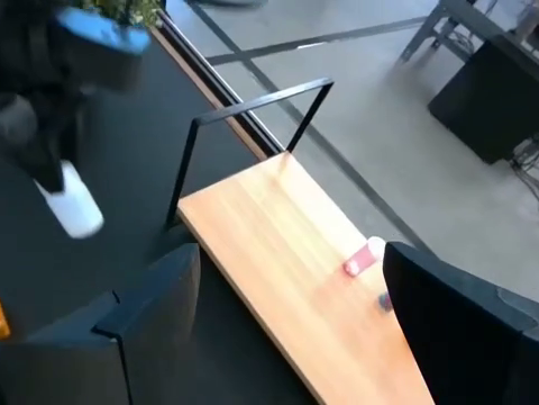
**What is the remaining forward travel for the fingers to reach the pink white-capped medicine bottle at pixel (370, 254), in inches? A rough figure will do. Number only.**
11

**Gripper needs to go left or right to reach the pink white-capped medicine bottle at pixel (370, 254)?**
right

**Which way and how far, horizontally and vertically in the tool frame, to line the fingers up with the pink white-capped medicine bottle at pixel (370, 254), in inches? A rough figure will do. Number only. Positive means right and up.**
4, -6

